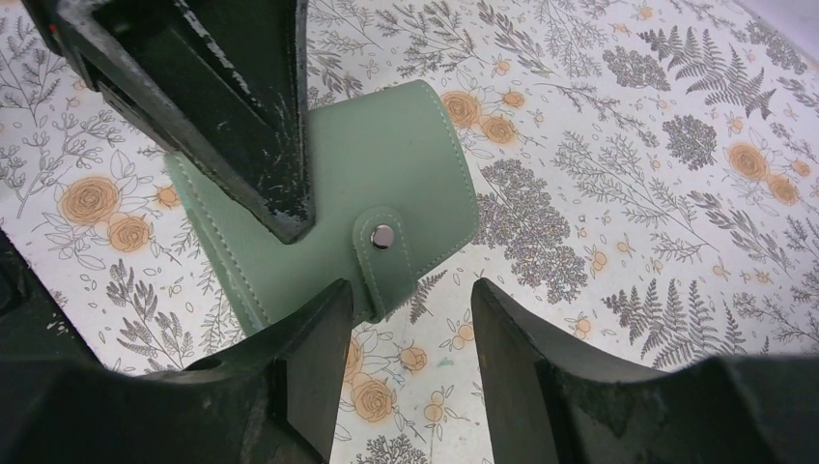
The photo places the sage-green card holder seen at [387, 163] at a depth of 16.1 centimetres.
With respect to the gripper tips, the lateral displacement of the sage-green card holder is 0.9 centimetres left.
